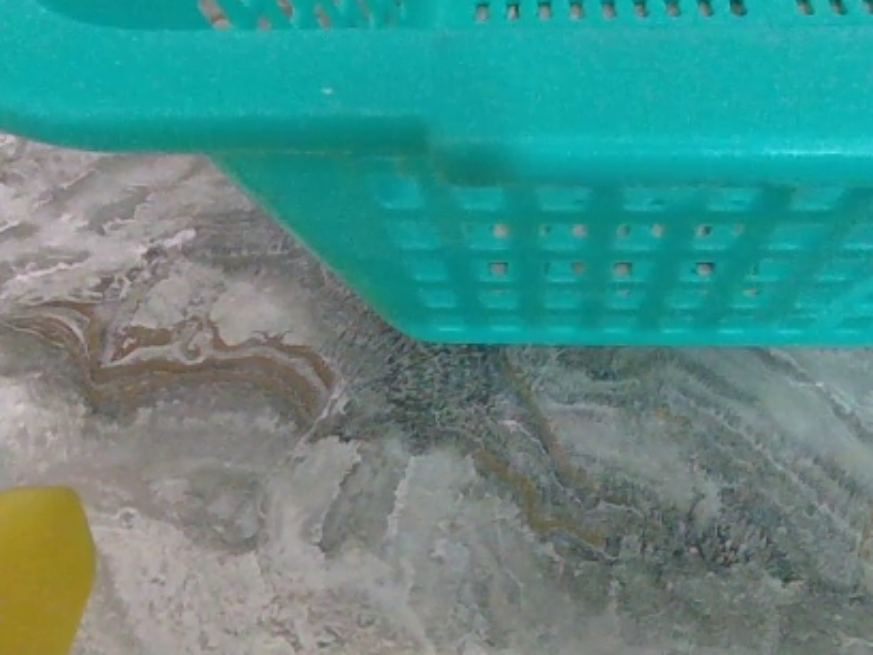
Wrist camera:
Question: Is the teal basket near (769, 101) located on the left relative to the gripper in this image?
Answer: No.

Question: Give me the range from the camera to the teal basket.
Answer: 2.7 in.

Question: Vertical misalignment, gripper frame, to the teal basket: how much and which way?
Answer: Up 2.0 in.

